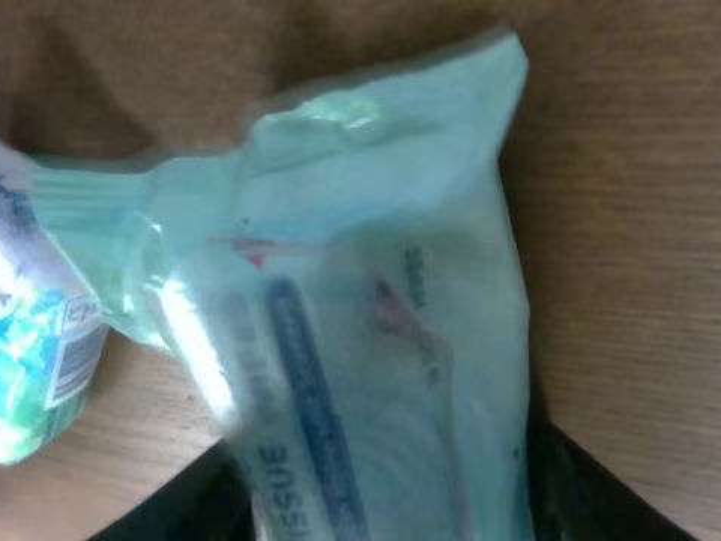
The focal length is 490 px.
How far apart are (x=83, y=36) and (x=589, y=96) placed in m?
0.107

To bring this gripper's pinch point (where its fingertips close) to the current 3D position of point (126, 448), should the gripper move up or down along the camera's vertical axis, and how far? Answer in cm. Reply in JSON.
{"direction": "down", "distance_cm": 2.3}

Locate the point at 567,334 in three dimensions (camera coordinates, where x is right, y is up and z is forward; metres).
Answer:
(0.037, -0.011, 0.085)

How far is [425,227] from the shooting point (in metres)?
0.073

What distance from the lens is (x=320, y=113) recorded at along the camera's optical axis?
0.245 ft

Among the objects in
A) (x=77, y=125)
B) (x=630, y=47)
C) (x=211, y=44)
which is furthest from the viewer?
(x=77, y=125)

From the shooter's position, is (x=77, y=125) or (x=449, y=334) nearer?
(x=449, y=334)

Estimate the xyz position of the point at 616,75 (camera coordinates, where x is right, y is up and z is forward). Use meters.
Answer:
(0.038, 0.029, 0.069)

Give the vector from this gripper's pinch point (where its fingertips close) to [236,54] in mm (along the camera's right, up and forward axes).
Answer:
(-30, 76, 1)

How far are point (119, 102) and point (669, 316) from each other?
120mm

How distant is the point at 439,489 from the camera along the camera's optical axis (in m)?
0.074

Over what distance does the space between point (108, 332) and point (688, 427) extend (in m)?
0.144

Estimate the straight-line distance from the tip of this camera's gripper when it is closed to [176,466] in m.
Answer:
0.088

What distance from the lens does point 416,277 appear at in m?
0.073

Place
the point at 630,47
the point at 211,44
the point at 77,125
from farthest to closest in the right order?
the point at 77,125
the point at 211,44
the point at 630,47

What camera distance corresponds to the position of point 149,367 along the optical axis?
5.54 inches

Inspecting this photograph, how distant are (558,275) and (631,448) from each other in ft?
0.118

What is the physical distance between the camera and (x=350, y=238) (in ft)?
0.233

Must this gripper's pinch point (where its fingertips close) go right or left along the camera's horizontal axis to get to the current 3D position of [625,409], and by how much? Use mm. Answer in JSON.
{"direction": "right", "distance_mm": 41}

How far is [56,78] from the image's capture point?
11.9 centimetres

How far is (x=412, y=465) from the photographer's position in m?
0.073

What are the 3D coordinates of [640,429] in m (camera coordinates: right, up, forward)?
(0.051, -0.029, 0.084)

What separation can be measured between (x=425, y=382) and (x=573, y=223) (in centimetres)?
3.5

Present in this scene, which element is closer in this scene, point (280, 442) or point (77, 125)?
point (280, 442)

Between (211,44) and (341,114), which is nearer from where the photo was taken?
(341,114)

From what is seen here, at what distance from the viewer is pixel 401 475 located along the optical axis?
73 mm
